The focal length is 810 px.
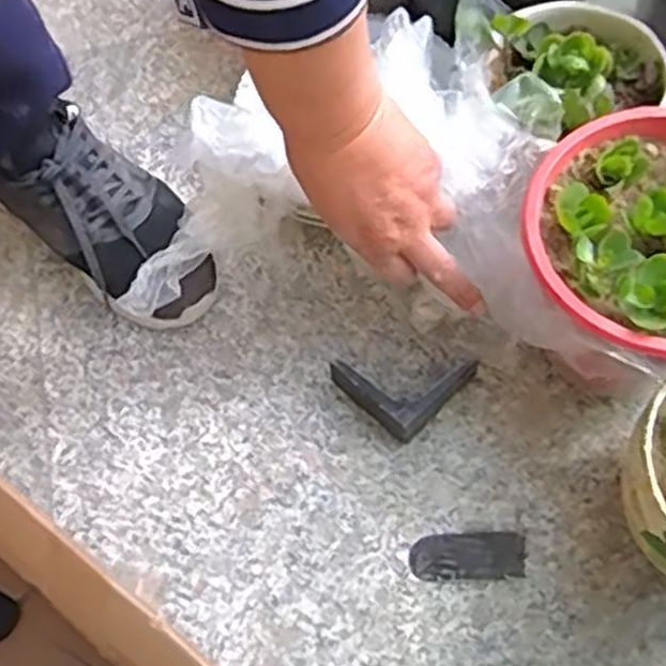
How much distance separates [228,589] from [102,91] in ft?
1.54

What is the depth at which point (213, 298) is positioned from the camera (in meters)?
0.64

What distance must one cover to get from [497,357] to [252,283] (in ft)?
0.67

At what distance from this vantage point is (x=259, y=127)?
51.5cm

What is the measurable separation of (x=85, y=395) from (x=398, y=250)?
27.9 centimetres

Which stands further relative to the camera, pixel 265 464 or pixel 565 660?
pixel 265 464

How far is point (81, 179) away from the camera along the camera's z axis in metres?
0.60

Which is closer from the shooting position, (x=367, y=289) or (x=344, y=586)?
(x=344, y=586)

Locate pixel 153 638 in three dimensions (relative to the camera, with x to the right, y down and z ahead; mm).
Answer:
(-79, 134, 354)

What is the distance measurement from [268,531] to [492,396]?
19.0 centimetres

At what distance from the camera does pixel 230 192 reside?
1.972 feet

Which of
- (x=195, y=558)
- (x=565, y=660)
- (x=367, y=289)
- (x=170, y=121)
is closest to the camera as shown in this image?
(x=565, y=660)

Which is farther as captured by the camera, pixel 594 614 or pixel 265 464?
pixel 265 464

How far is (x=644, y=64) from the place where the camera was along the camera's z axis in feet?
1.85

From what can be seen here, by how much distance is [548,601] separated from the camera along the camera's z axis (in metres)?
0.53

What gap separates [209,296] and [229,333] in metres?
0.03

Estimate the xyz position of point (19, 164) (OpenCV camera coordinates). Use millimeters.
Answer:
(-223, -120, 588)

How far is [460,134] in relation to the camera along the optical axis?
1.757 feet

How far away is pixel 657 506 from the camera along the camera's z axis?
42.9 centimetres

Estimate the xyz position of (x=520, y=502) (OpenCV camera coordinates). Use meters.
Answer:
(0.132, 0.119, 0.557)

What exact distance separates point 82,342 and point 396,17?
340 mm

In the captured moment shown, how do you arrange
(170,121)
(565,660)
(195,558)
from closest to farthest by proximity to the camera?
1. (565,660)
2. (195,558)
3. (170,121)

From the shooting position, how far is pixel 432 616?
52.8 centimetres
